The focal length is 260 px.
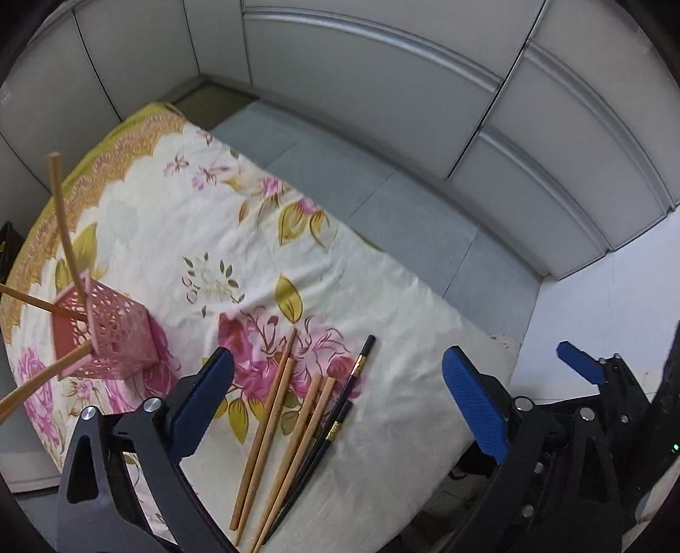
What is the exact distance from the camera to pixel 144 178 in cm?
28.9

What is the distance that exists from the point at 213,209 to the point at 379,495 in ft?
1.178

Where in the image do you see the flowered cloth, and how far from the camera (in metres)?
(238, 238), 0.265 metres

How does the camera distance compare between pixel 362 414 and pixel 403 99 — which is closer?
pixel 362 414

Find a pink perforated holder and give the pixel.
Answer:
(114, 336)

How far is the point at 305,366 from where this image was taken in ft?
0.756

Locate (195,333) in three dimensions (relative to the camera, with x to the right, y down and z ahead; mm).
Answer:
(-146, 56, 232)

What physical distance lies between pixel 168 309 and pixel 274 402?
0.148 meters

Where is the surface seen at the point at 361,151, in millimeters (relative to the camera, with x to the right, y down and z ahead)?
(66, -389, 736)

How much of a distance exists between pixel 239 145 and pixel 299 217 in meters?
0.631

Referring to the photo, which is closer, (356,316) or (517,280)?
(356,316)

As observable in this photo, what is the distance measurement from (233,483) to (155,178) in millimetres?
397

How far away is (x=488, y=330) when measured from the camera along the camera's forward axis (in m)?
0.581

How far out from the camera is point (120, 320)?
17.6 centimetres

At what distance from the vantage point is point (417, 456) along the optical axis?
203 mm

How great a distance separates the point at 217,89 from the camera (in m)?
0.839

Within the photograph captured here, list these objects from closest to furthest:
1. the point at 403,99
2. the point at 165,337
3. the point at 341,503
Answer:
the point at 341,503 < the point at 165,337 < the point at 403,99

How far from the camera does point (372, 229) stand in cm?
64.4

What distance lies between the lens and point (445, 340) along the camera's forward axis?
24.2 centimetres
